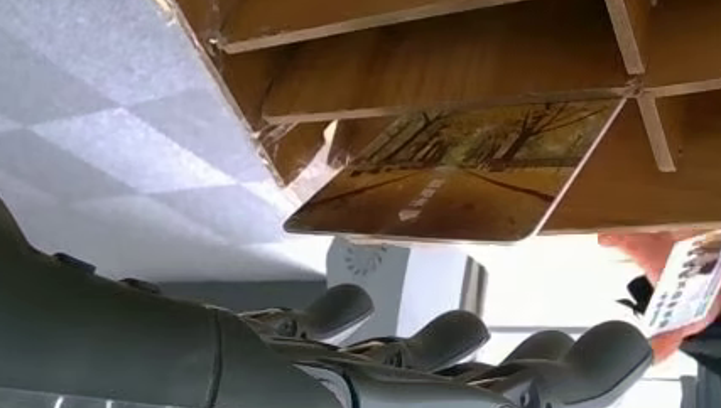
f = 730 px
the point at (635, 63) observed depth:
14.1 centimeters
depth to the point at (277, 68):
20.8 centimeters
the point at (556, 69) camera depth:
15.6 centimeters
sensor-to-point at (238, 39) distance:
18.5 centimeters
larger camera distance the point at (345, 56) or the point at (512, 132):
the point at (345, 56)
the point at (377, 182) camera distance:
15.1 centimeters
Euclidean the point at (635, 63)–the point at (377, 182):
5.8 centimeters
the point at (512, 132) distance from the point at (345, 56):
6.4 centimeters
